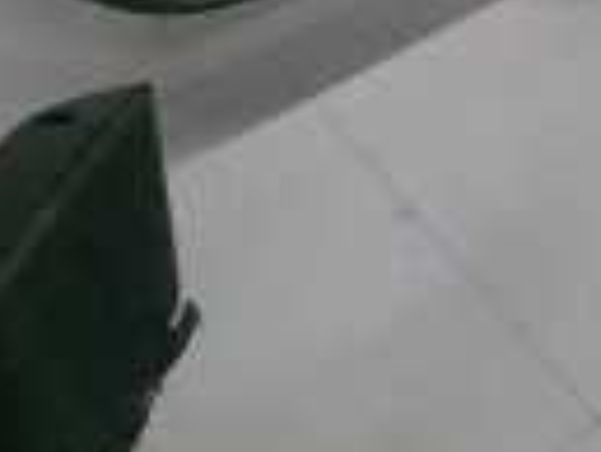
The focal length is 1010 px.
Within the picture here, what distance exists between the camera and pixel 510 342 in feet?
0.55

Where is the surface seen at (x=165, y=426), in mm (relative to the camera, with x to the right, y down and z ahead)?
(-20, 30, 158)

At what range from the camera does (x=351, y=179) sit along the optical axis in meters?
0.18

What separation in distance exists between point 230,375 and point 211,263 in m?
0.02

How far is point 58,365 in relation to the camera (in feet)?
0.28

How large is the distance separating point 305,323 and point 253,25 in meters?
0.06

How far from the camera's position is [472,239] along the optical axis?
0.584 feet

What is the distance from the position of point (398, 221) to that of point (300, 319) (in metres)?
0.03

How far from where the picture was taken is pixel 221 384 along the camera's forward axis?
162 millimetres

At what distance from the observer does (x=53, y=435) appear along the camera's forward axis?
0.08 metres

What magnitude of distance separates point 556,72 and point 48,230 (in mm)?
140

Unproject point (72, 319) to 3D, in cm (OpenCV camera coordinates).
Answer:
(-1.8, 0.8, 8.7)

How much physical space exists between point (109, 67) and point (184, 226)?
0.119 feet

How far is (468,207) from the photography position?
18.2 cm

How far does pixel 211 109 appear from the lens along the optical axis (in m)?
0.19

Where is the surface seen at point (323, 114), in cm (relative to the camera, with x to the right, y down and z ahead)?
(0.5, -2.1, 19.1)

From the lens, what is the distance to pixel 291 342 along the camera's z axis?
0.17m
